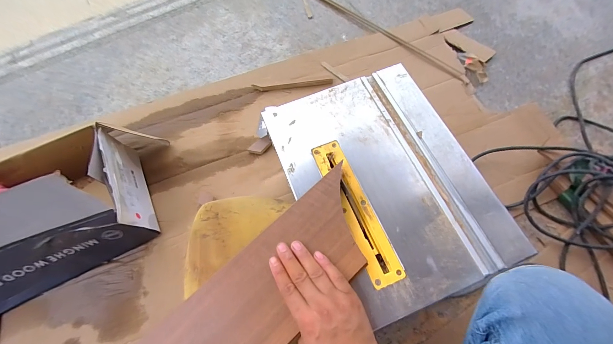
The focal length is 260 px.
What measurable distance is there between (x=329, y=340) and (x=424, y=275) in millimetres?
162

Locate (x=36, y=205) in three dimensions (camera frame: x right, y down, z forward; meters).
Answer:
(-0.511, 0.063, 0.494)

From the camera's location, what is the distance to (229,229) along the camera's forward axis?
409 millimetres

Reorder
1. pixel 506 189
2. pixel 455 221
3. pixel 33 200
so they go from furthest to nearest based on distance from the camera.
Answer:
pixel 506 189 > pixel 33 200 > pixel 455 221

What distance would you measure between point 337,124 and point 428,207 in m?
0.202

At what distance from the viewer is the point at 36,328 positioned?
1.927 feet

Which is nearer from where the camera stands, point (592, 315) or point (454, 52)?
point (592, 315)

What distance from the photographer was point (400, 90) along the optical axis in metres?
0.486

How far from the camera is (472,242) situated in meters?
0.387

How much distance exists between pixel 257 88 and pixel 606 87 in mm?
1080

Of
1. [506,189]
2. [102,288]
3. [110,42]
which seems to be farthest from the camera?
[110,42]

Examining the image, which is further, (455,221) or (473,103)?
(473,103)

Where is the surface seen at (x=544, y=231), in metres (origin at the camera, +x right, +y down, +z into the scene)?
(0.578, 0.143, 0.634)

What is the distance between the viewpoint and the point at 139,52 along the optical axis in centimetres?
87.0

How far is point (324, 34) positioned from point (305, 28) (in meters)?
0.074

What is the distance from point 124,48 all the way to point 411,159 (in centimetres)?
98.1

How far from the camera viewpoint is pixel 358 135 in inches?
17.97

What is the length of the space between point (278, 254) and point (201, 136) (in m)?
0.523

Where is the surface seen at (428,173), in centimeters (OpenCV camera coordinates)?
(20.1, 0.3, 42.9)

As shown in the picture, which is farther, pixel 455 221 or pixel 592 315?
pixel 455 221

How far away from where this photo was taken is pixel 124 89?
0.817 metres

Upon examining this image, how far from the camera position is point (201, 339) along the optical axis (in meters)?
0.340

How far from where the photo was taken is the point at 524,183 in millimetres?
677
